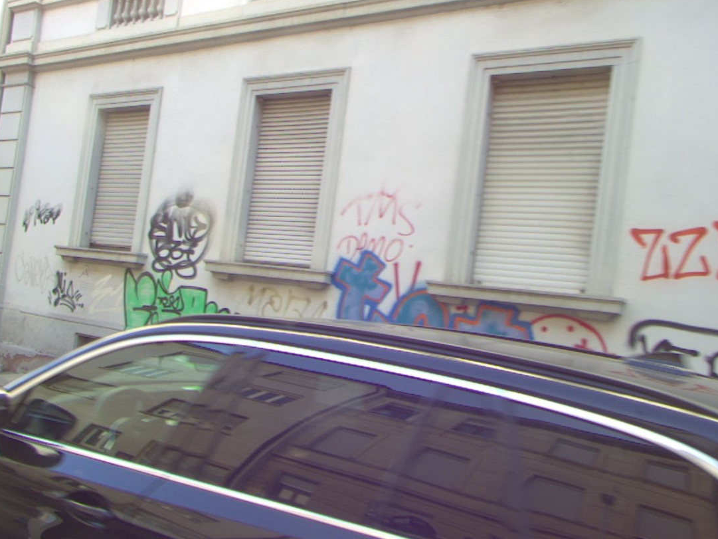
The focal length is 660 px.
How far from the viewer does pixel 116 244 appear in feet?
28.2

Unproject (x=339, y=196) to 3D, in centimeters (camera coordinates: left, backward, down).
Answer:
(20, -668, -70)

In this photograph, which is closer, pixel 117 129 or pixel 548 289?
pixel 548 289

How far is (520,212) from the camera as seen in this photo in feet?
19.0

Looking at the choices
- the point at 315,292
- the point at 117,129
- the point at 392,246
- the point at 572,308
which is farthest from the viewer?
the point at 117,129

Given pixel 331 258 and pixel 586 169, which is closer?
pixel 586 169

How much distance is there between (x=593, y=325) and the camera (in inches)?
207

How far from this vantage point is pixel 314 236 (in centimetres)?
689

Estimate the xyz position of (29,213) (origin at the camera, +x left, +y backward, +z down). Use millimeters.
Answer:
(4743, -9522, -769)

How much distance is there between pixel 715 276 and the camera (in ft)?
15.9

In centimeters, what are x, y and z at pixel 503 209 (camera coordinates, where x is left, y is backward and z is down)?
(-129, -590, -51)

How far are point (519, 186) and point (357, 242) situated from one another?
64.8 inches

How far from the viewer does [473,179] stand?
590 cm

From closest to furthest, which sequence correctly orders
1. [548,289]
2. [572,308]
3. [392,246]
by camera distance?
[572,308] < [548,289] < [392,246]

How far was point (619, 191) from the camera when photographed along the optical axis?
5223 mm

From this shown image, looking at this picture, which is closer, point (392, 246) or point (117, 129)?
point (392, 246)

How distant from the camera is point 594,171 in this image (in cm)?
553

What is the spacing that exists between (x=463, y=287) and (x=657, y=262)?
5.04 ft

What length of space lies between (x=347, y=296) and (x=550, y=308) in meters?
2.03

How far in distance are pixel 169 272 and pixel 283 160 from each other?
195cm

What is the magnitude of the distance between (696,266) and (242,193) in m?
4.62

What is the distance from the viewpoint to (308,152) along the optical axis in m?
7.14

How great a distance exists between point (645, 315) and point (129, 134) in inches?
265
